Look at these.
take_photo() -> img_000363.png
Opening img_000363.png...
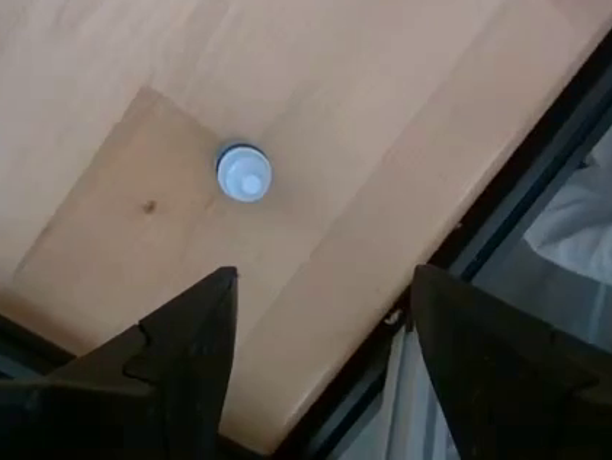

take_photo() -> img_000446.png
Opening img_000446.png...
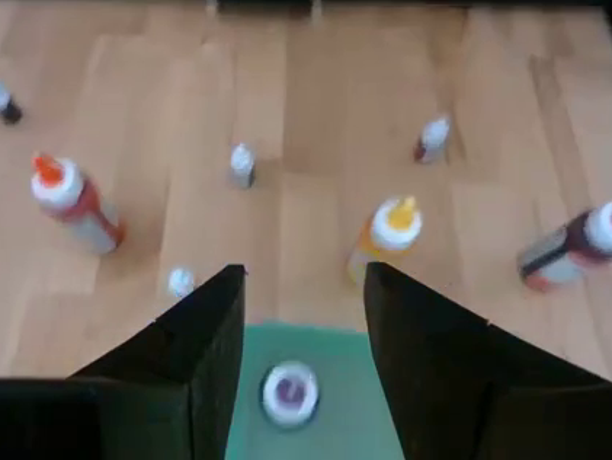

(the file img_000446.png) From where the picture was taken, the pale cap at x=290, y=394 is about 30.5cm away.
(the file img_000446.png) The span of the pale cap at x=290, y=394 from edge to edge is 3.7cm.
